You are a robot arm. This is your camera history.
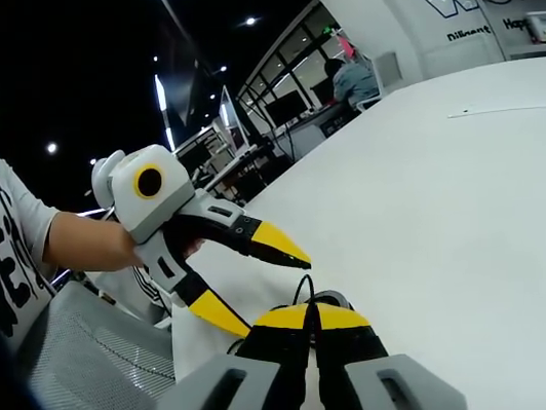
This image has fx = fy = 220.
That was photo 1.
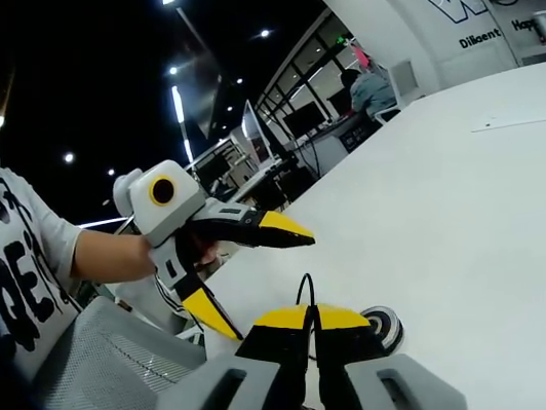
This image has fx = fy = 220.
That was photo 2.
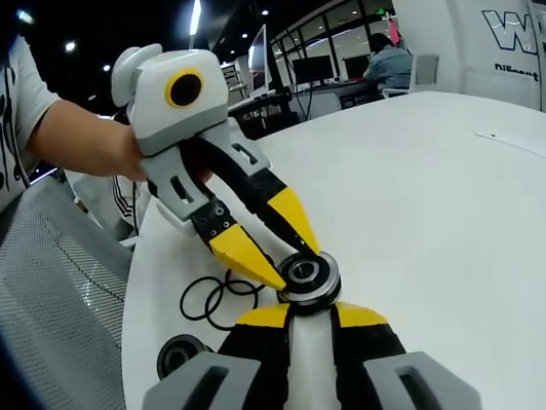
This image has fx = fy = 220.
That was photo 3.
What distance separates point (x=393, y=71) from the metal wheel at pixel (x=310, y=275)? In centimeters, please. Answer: 199.9
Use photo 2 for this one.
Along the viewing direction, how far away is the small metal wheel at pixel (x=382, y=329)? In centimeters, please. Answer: 12.0
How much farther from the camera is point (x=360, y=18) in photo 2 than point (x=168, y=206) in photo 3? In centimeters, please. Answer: 135.6
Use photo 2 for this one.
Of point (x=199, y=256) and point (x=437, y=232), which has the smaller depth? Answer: point (x=437, y=232)
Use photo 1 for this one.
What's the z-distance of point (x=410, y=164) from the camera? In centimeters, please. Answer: 24.4
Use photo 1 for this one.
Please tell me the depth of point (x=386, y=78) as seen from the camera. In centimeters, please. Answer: 136.7
